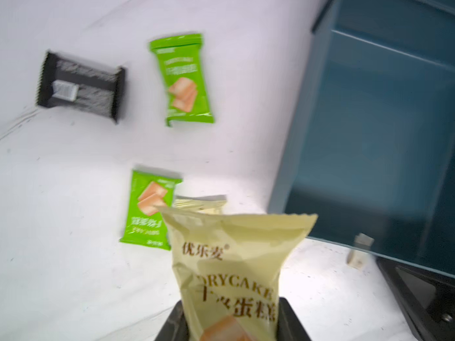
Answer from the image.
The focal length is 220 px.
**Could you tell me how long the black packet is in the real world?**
about 8.2 cm

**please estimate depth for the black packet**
about 21.6 cm

